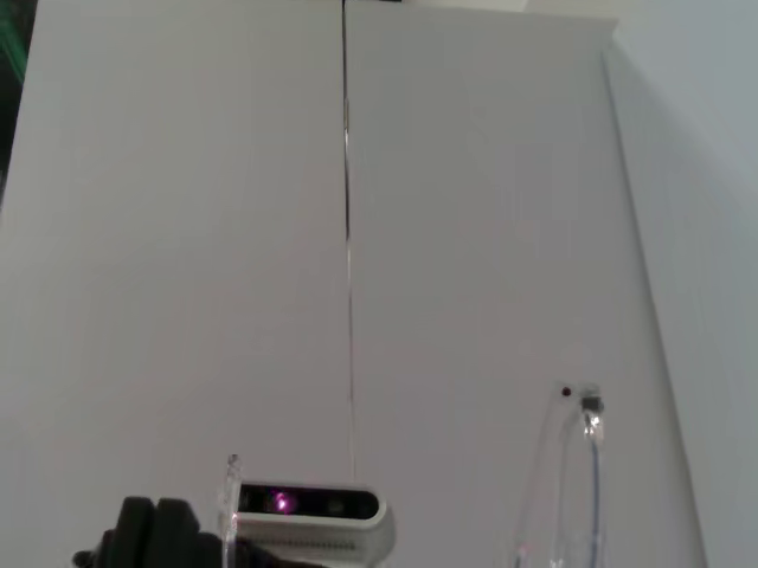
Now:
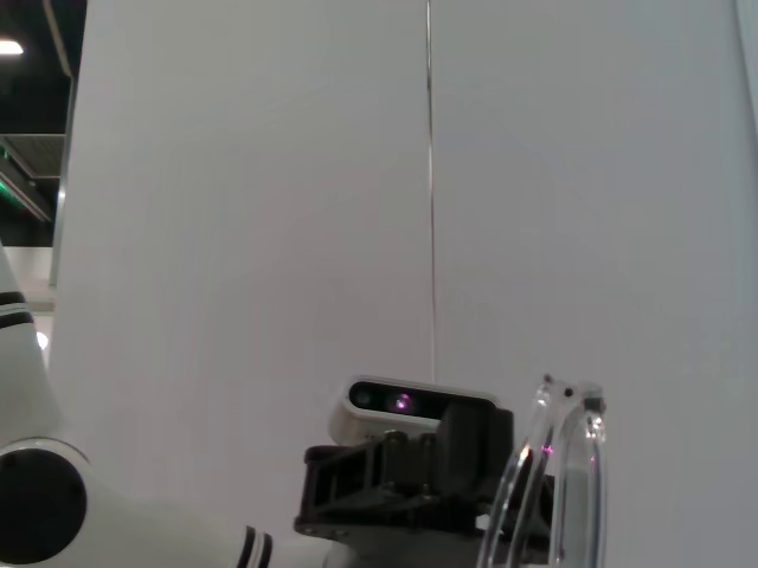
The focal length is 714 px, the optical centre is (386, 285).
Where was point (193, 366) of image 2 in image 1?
[105, 487]
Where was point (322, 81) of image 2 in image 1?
[248, 203]
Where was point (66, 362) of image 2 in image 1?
out of view
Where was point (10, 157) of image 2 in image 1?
out of view
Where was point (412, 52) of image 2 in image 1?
[334, 179]
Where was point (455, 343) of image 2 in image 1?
[372, 459]
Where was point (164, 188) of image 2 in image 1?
[85, 305]
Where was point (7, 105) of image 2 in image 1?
out of view
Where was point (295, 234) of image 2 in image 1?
[216, 351]
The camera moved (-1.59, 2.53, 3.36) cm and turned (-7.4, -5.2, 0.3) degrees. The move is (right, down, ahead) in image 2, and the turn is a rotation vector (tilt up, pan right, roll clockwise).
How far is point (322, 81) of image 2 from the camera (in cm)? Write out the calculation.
In image 1: (248, 203)
Lens distortion: small
Without the rotation = (248, 203) rotated by (7.4, 5.2, -0.3) degrees = (311, 110)
Disparity in y = 110 - 81 = 29 px
Pixels from centre = 110 - 285 = -175 px
Depth = (focal length · move down - pixels from centre · move ahead) / disparity = (714 · 2.53 - (-175) · 3.36) / 29 = (1806.42 - (-588)) / 29 = 2394.42 / 29 = 82.6 cm
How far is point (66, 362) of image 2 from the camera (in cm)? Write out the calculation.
In image 1: out of view, so can't triangulate
Depth ≈ 74.3 cm
